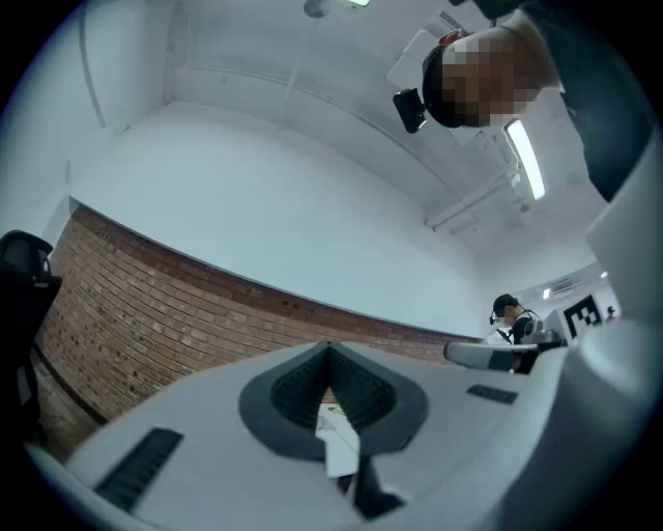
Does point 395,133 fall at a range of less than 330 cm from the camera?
yes
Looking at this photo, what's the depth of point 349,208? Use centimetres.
134.8 cm
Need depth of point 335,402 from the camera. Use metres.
0.876 m
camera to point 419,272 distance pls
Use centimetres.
149.4 cm
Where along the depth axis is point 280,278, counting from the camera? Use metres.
0.888 m
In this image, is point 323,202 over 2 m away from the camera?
no
